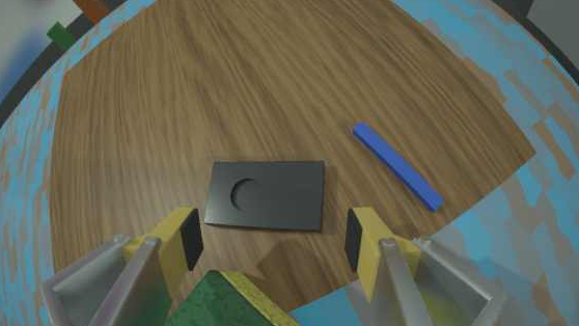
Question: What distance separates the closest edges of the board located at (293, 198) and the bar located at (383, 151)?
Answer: Approx. 1.1 in.

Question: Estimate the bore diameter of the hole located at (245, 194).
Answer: Approx. 0.8 in.

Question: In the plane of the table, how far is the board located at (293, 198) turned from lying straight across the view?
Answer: Approx. 5 degrees.

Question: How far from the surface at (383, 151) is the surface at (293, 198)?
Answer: Approx. 2.4 in.

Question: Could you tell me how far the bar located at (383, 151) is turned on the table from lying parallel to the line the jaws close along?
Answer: Approx. 53 degrees.

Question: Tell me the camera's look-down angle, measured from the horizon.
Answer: Approx. 64 degrees.

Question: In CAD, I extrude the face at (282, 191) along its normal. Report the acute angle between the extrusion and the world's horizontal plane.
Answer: Approx. 90 degrees.

